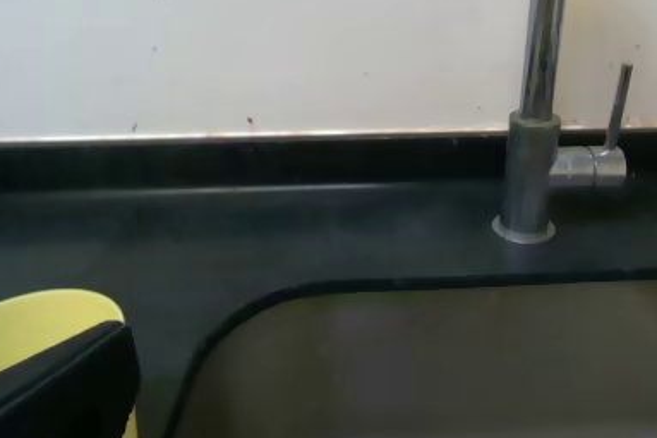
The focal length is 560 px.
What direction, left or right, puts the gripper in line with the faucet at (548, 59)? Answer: Right, as far as I can tell.
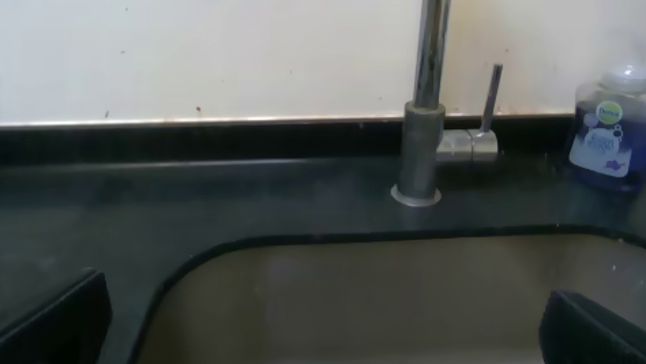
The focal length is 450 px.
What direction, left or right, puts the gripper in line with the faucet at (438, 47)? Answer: Right, as far as I can tell.
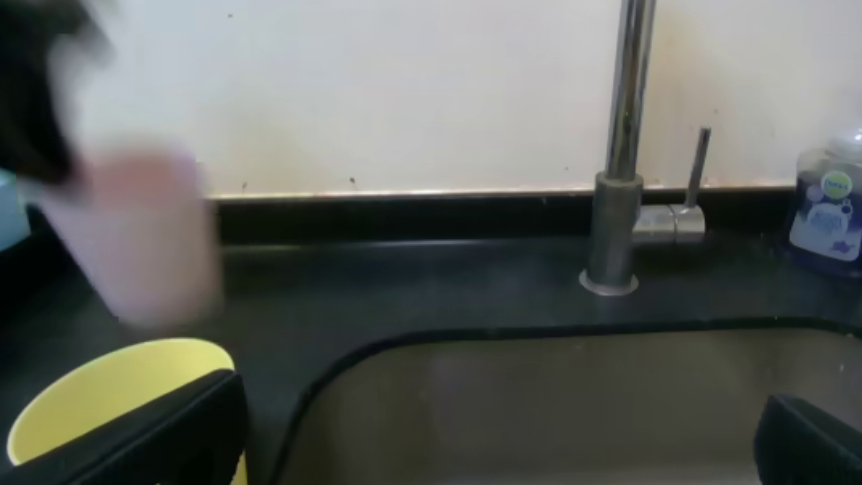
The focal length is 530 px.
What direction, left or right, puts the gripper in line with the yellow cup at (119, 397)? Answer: Left, as far as I can tell.
